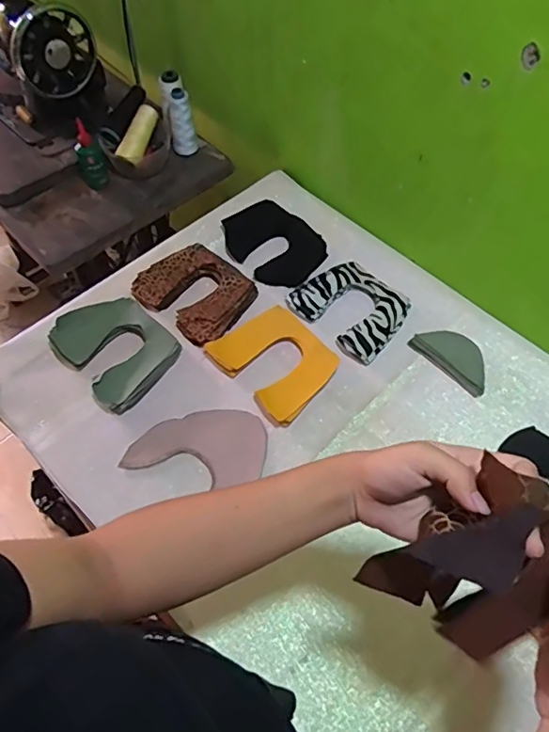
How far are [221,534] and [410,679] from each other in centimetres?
31.8

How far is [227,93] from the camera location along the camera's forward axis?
929 mm

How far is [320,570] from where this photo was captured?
1.915 feet

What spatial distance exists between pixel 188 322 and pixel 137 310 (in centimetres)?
7.3

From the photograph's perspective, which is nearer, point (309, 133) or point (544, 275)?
point (544, 275)

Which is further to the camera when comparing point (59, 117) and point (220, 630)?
point (59, 117)

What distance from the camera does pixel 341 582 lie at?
57.9cm

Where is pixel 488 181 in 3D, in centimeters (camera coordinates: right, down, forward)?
(27.2, -23.5, 67.1)

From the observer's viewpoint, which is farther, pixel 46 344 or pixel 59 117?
pixel 59 117

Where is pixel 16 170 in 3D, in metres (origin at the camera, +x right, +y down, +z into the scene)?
(-0.480, -0.362, 0.980)

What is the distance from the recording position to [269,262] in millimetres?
829

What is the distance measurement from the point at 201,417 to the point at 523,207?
0.489m

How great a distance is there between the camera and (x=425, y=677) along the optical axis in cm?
53.8

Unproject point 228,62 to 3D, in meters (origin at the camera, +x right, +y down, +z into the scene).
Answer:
(-0.077, -0.512, 0.891)

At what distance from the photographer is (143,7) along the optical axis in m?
0.983

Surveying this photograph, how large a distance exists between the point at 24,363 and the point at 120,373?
14.6 cm

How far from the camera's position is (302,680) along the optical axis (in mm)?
541

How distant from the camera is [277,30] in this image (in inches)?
31.22

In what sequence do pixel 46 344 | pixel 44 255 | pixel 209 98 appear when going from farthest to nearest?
pixel 209 98
pixel 44 255
pixel 46 344

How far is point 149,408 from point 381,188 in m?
0.481

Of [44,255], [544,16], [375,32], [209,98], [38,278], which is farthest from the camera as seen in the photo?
[38,278]

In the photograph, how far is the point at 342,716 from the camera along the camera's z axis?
525 mm

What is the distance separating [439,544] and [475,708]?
1.081ft
